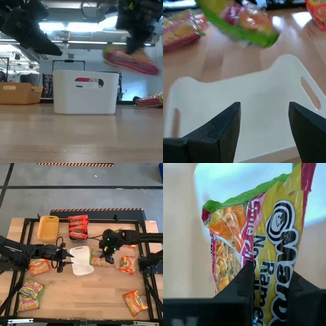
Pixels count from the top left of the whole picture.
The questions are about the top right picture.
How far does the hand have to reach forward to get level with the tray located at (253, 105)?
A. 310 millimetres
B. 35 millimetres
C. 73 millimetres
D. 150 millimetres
D.
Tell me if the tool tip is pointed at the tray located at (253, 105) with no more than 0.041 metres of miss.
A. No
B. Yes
A.
